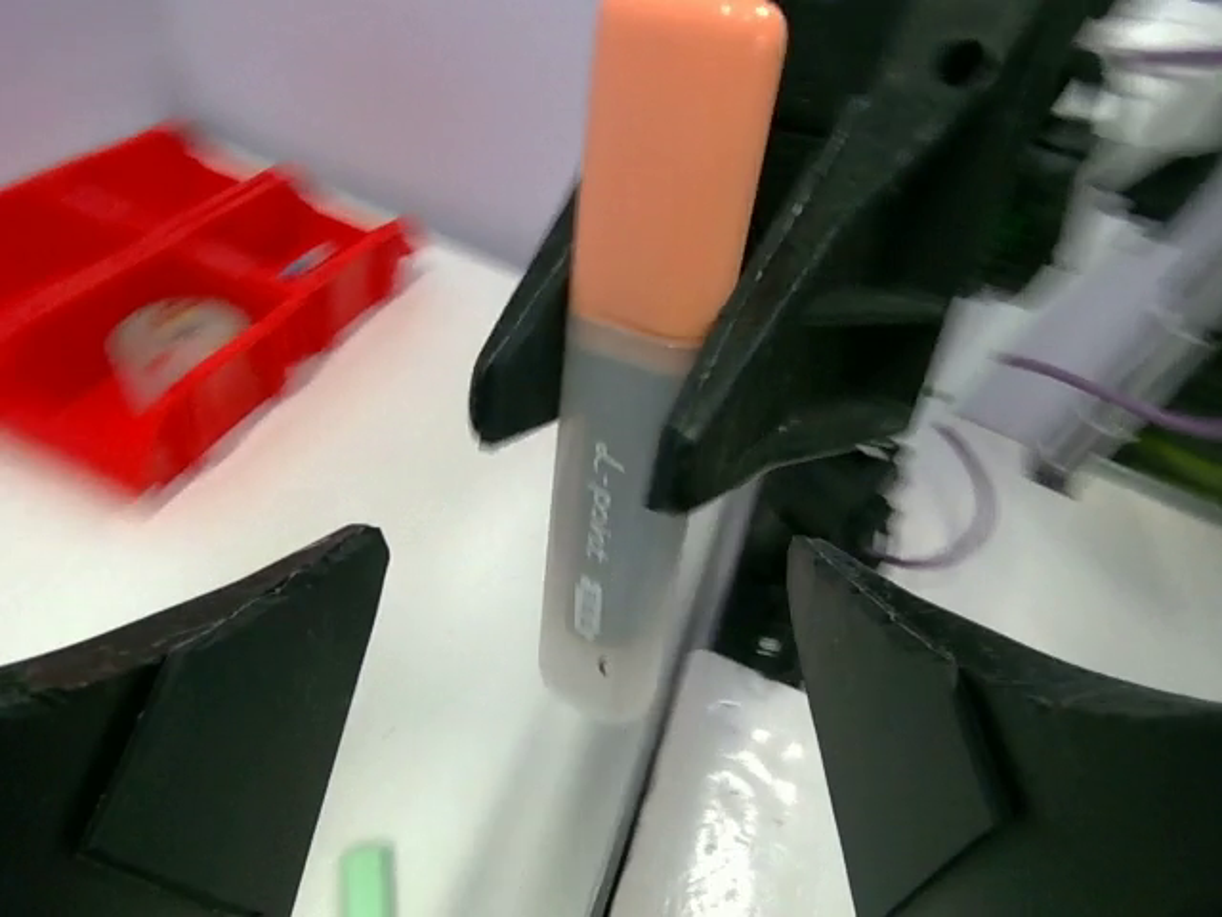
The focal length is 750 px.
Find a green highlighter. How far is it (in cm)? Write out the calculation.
Pixel: (367, 868)
Edges: (342, 880), (394, 880)
Span in the image = 394 - 342 = 52 px
Actual span: about 2.5 cm
Distance = focal length * actual span / span in the image = 750 * 2.5 / 52 = 36.1 cm
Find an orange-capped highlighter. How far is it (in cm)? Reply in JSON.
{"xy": [684, 67], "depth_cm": 8.9}
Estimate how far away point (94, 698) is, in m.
0.07
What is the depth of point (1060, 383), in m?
0.71
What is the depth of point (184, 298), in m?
0.56
